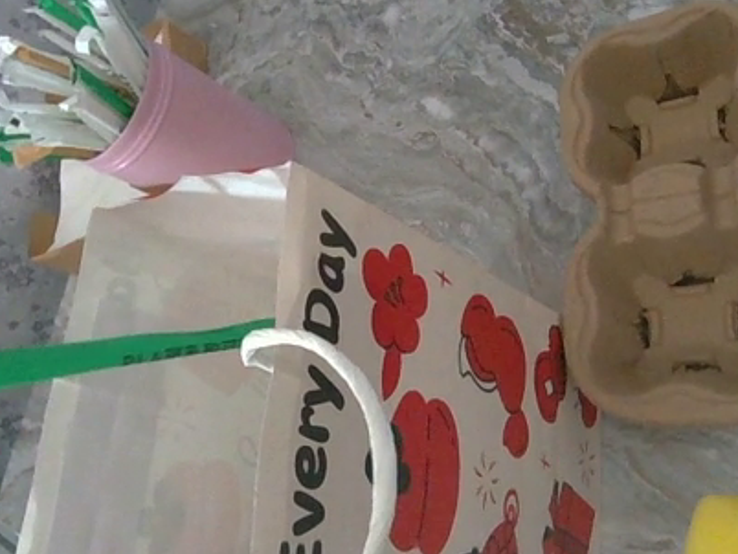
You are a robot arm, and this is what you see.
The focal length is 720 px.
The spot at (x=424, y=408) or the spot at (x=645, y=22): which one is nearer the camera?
spot at (x=424, y=408)

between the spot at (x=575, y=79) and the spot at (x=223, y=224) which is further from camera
spot at (x=575, y=79)

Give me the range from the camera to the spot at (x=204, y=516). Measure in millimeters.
314

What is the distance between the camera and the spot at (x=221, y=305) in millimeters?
333

